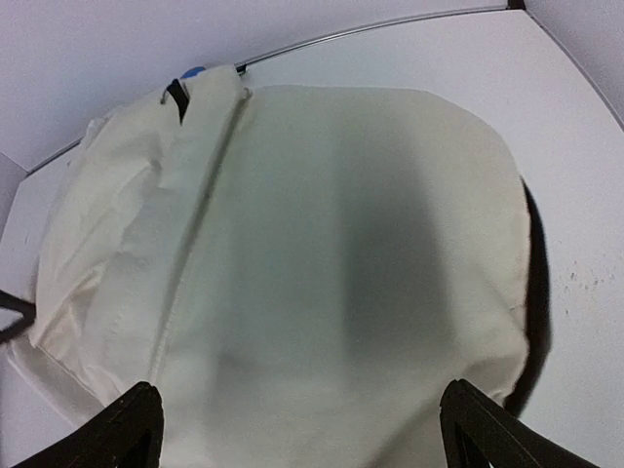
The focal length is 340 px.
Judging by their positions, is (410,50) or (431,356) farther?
(410,50)

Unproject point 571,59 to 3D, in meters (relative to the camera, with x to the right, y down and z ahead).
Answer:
(0.357, -0.234, 0.308)

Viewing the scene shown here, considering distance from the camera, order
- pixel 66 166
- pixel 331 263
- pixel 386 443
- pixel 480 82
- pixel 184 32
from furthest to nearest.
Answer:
1. pixel 66 166
2. pixel 184 32
3. pixel 480 82
4. pixel 331 263
5. pixel 386 443

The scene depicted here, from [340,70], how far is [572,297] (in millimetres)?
373

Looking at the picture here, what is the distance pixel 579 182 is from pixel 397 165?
19.1 cm

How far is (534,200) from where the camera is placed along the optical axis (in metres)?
0.26

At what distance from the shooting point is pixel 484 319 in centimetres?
23.0

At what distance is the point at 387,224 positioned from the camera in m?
0.28

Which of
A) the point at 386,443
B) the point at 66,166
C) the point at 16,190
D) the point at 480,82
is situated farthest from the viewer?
the point at 16,190

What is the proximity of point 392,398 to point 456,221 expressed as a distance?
155 mm

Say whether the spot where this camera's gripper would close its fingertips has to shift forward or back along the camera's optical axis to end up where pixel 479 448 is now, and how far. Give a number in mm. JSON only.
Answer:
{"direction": "back", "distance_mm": 24}

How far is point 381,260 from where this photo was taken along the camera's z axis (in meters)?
0.27

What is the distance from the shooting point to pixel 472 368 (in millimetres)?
216

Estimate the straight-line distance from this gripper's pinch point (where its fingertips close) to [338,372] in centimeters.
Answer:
15.5

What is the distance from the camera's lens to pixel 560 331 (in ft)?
0.70

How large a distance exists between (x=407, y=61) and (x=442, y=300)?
304 mm

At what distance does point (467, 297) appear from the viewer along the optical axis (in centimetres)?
24.1

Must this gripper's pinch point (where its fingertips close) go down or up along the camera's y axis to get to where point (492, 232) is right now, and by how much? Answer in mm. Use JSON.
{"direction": "up", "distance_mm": 53}

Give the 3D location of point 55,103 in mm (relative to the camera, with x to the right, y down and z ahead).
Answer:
(-498, -261, 506)

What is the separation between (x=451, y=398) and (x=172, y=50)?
58.7cm

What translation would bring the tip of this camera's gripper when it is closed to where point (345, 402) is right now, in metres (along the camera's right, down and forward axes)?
(0.028, 0.072, 0.133)

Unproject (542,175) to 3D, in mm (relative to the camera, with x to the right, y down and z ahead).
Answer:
(232, -58, 268)

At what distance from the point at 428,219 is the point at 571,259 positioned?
140 mm

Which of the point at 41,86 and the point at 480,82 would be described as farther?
the point at 41,86

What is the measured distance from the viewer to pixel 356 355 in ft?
0.79

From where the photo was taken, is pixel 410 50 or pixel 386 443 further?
pixel 410 50

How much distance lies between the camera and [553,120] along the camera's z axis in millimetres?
285
